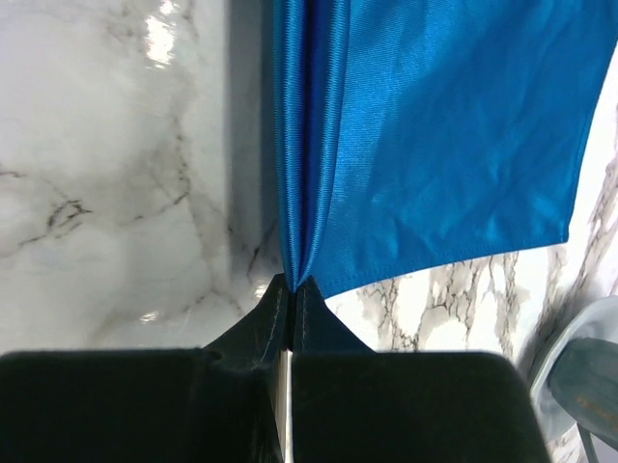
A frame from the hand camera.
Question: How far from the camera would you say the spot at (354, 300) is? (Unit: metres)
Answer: About 0.195 metres.

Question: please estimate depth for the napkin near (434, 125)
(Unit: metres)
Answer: About 0.183 metres.

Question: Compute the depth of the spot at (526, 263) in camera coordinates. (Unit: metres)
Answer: About 0.270 metres.

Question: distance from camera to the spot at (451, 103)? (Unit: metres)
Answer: About 0.184 metres.

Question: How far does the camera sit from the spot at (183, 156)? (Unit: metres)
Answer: About 0.132 metres.

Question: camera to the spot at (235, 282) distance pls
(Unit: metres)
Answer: About 0.157 metres.

